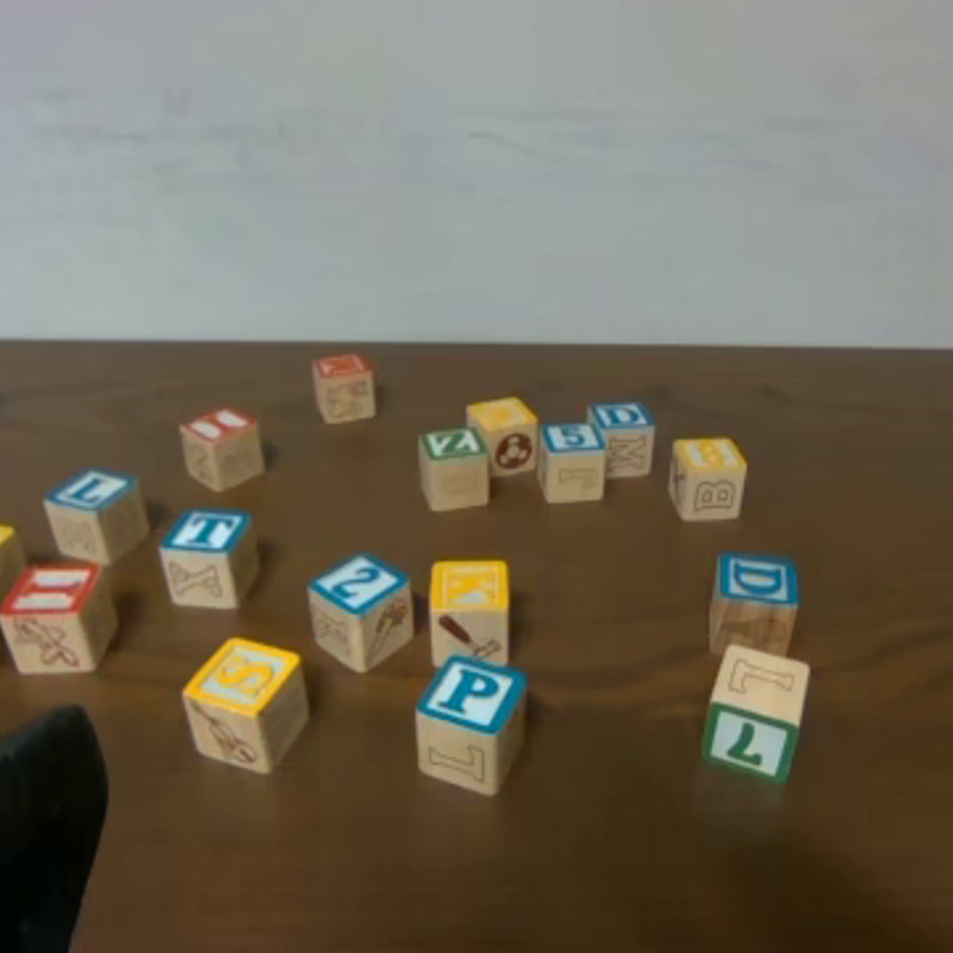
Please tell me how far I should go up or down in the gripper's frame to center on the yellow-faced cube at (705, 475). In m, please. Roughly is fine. Down by 0.11 m
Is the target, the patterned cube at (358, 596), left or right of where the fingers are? Left
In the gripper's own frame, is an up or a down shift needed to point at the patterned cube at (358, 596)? Down
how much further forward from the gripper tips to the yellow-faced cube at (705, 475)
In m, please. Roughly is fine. 0.32 m
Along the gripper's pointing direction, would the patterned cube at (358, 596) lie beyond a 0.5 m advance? No
